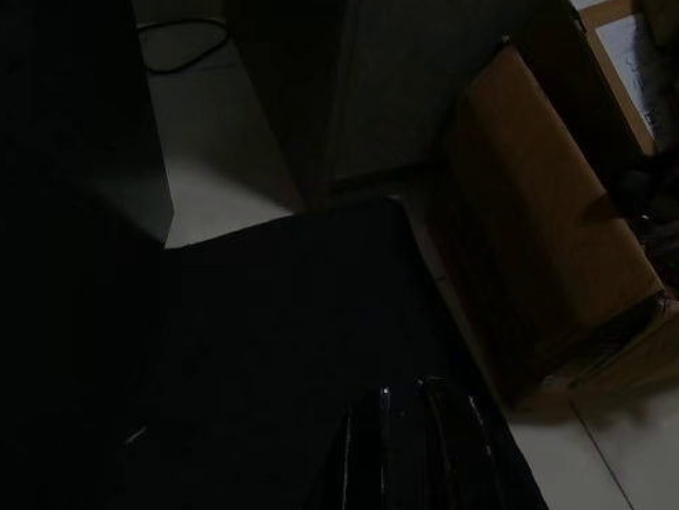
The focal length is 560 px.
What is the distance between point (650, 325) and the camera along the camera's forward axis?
0.48m

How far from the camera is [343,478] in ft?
0.25

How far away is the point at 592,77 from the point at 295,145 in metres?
0.42

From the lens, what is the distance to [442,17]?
585mm

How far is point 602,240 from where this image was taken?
507mm

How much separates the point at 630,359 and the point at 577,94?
269 millimetres

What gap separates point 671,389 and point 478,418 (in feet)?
2.72

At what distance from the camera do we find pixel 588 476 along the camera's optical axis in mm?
702

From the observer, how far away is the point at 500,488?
0.07 metres

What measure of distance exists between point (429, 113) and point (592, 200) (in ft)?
0.90

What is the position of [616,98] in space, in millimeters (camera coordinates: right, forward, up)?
(265, 528, 149)

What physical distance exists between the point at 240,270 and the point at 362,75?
323mm

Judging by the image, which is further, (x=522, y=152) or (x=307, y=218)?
(x=307, y=218)

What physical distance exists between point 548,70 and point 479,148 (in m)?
0.11

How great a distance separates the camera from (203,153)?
862 millimetres

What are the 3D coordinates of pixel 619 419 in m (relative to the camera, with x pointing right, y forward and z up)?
(0.383, 0.738, -0.225)

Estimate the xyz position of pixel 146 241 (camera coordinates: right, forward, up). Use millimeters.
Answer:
(-234, 687, 15)

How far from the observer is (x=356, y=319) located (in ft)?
2.51

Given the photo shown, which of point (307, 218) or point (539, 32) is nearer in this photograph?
point (539, 32)

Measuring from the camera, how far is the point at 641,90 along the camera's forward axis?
0.53 m

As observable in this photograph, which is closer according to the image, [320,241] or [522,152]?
[522,152]
